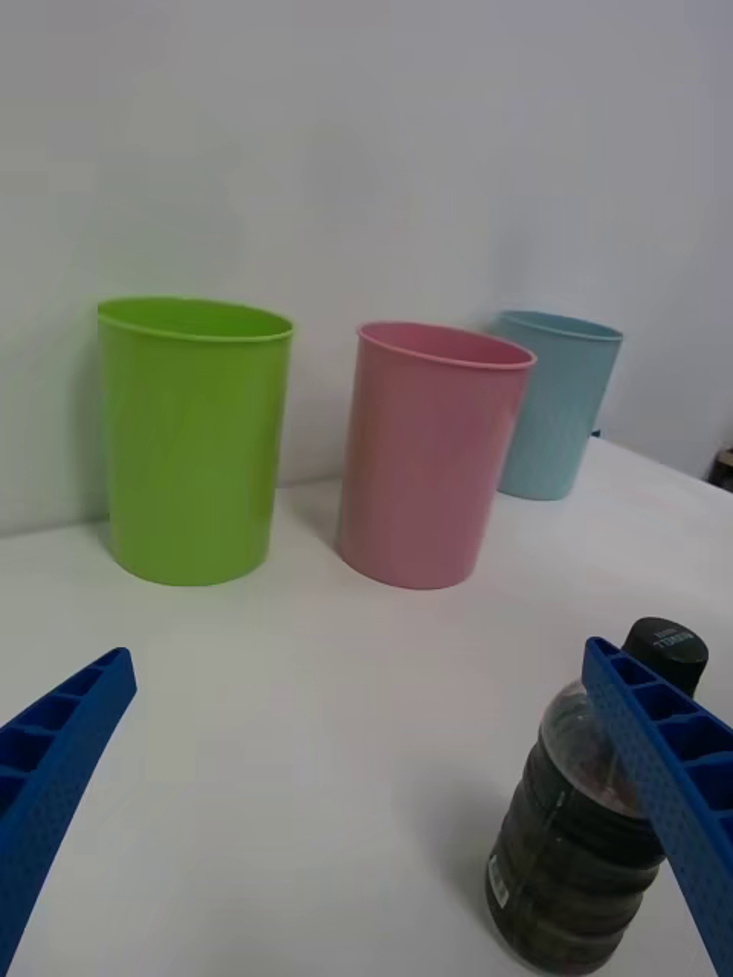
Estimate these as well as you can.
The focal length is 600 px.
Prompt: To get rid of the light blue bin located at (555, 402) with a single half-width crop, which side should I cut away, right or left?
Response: right

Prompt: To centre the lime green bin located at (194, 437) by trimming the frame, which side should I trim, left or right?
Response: right

